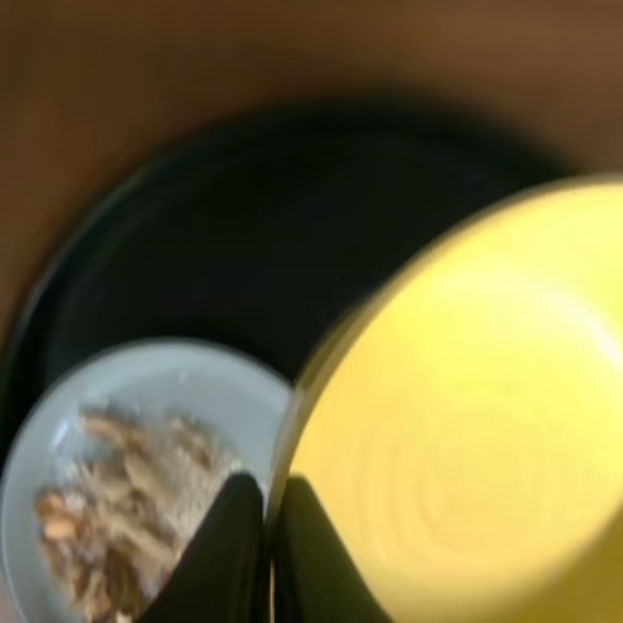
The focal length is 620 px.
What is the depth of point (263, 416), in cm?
31.3
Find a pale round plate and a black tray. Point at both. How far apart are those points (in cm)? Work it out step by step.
Pale round plate: pixel (162, 376), depth ≈ 32.3 cm
Black tray: pixel (263, 223), depth ≈ 32.5 cm
Difference in the image plane ≈ 9.6 cm
Depth difference = 32.5 - 32.3 = 0.2 cm
Total distance = √(difference in the image plane² + depth difference²) = √(9.6² + 0.2²) = 9.6 cm
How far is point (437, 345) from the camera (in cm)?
11.4
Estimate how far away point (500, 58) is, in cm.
31.3
